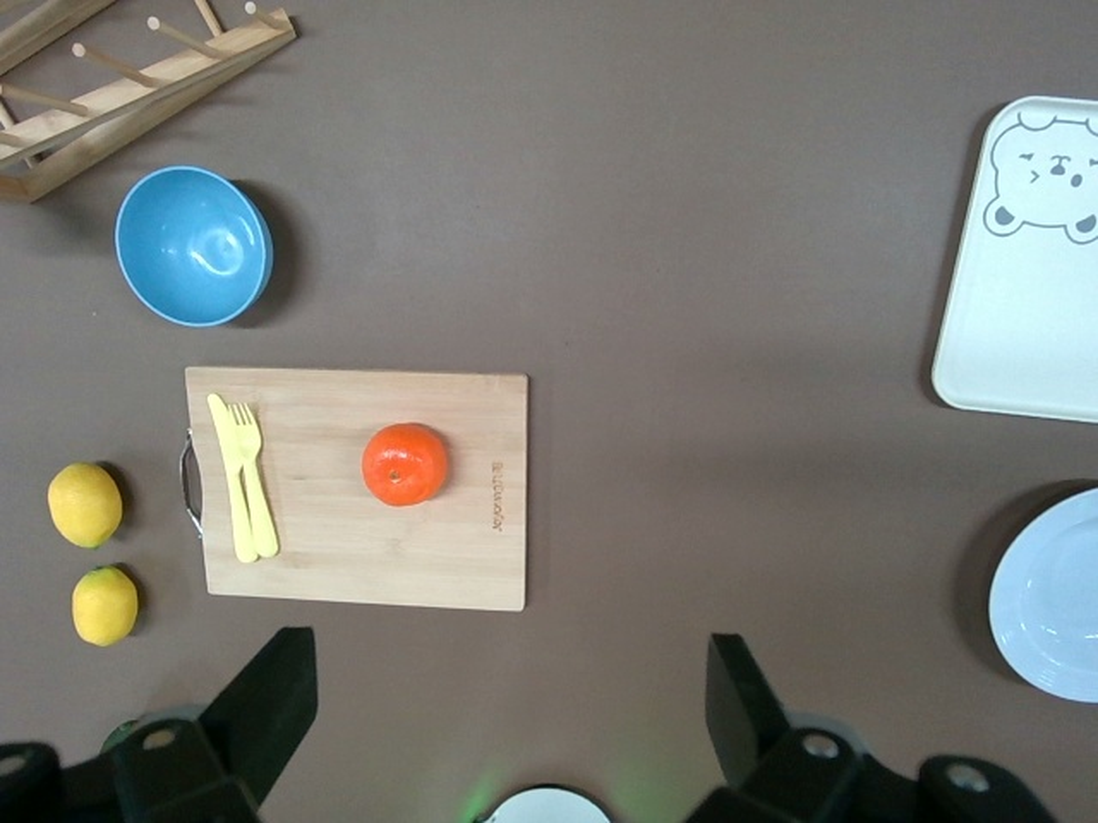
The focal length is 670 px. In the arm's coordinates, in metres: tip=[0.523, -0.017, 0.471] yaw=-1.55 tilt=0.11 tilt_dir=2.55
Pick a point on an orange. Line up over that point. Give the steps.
Orange: at (405, 463)
Where the gripper would land: (574, 397)
Gap right in the picture ≈ -0.147 m
Gap up in the picture ≈ -0.048 m
Picture right, in the arm's axes = (cos(yaw), sin(yaw)) = (cos(-1.55), sin(-1.55)) = (0.021, -1.000)
Picture up, in the arm's axes = (-sin(yaw), cos(yaw)) = (1.000, 0.021)
Move = gap right × picture right + gap up × picture up = -0.147 × (0.021, -1.000) + (-0.048) × (1.000, 0.021) = (-0.051, 0.146) m
Goal = tip + move = (0.523, -0.017) + (-0.051, 0.146) = (0.472, 0.129) m
Distance to move = √((-0.051)² + 0.146²) = 0.155 m
Lined up before moving (within 0.02 m)? 0.155 ≥ 0.02, so no
